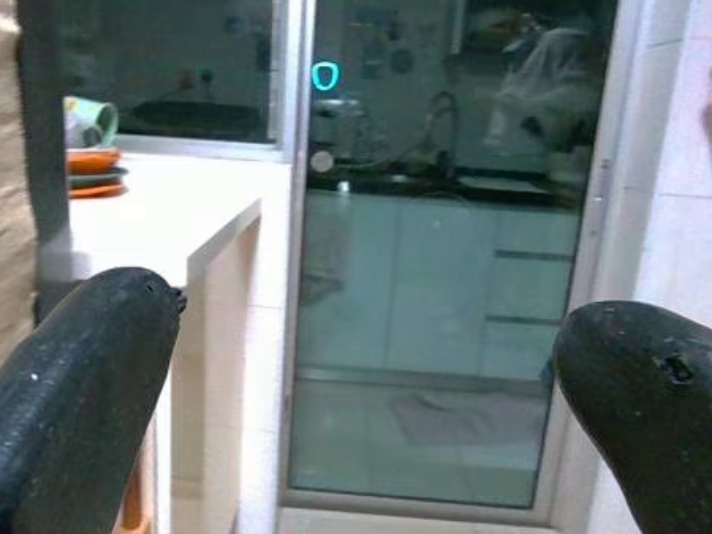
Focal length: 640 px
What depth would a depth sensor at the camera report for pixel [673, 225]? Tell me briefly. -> Pixel [673, 225] sits 113.2 cm from the camera.
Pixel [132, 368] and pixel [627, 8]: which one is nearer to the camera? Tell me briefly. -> Of pixel [132, 368] and pixel [627, 8], the one in front from the camera's view is pixel [132, 368].
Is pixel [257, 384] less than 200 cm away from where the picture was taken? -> Yes
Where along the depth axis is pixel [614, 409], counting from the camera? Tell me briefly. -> The range from the camera to pixel [614, 409] is 8.7 cm.
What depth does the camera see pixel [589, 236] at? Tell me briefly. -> Looking through the camera, pixel [589, 236] is about 126.1 cm away.
